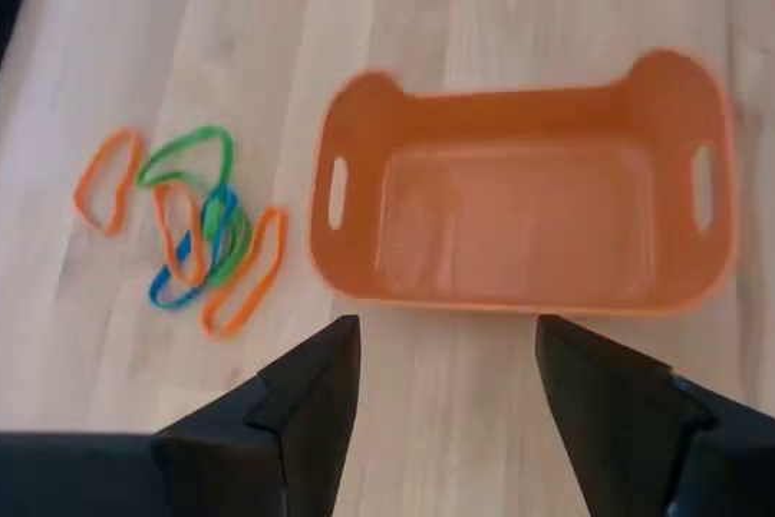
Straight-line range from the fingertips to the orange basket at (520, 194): fourteen centimetres.
